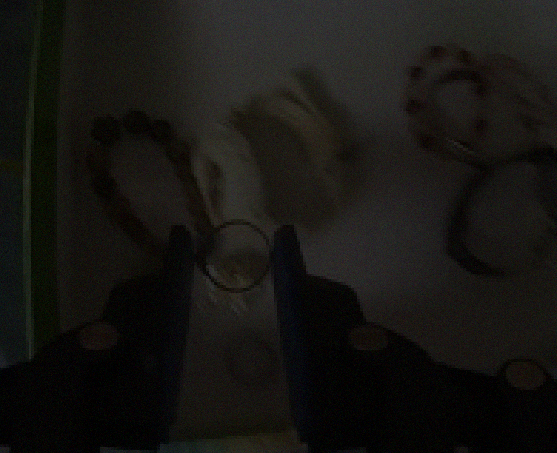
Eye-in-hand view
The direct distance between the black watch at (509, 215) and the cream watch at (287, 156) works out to 4.7 in.
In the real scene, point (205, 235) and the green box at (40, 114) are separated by 3.5 in, point to point.
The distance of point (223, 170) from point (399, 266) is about 3.8 in.
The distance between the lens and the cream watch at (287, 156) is 9.2 in.
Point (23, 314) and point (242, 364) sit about 3.7 in from each other.
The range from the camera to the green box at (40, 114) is 6.2 in.
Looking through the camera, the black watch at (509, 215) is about 9.7 in away.
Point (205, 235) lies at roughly 8.6 in from the camera.
